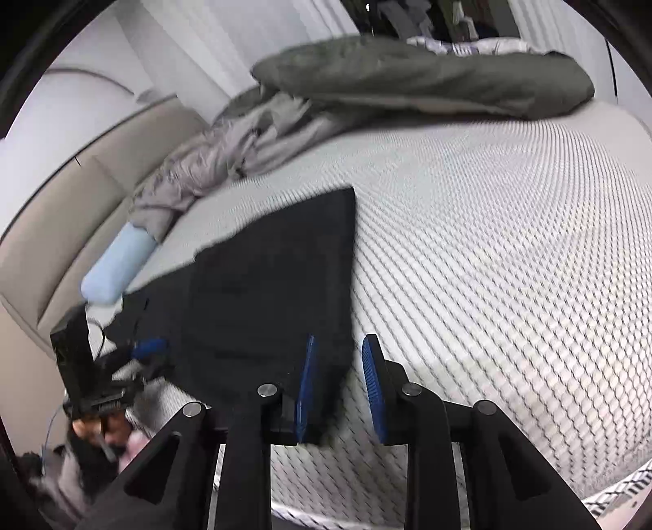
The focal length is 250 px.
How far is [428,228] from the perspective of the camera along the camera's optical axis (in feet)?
0.84

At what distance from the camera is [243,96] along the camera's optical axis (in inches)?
34.54

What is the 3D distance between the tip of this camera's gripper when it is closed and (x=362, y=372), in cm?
5.6

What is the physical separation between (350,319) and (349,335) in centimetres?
1.6

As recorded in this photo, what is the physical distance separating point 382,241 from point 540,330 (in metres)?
0.18

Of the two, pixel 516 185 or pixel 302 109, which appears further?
pixel 302 109

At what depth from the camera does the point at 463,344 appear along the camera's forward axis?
0.525ft

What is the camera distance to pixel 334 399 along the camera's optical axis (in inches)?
6.48

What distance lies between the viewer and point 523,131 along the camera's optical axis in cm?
30.0

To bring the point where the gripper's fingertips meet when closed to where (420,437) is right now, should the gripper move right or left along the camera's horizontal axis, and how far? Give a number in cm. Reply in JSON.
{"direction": "right", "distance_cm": 2.2}

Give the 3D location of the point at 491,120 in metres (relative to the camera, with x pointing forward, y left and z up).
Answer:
(0.363, -0.322, 0.321)

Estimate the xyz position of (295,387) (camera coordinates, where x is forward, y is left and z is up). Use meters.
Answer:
(0.082, 0.013, -0.038)

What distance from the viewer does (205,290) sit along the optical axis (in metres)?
0.34

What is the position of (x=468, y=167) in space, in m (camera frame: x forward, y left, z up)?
(0.308, -0.201, 0.164)

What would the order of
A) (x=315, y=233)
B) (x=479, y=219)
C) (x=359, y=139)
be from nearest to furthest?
(x=479, y=219) → (x=315, y=233) → (x=359, y=139)

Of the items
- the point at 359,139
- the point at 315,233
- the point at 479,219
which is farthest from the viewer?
the point at 359,139

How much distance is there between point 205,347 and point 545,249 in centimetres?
38.1

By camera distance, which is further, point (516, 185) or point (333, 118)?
point (333, 118)

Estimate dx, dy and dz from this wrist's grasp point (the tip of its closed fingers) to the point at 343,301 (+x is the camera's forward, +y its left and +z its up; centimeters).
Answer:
(9.1, -0.9, 1.6)

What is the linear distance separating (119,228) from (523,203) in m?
1.57

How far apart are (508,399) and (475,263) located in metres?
0.12

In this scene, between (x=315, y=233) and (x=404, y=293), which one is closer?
(x=404, y=293)

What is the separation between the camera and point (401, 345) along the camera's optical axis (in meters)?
0.18

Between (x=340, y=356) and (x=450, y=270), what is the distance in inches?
4.77

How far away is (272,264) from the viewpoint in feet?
0.98

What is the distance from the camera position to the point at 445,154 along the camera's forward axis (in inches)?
14.03

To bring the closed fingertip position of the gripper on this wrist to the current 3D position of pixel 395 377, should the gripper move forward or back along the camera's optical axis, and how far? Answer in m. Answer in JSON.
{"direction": "back", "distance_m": 0.042}
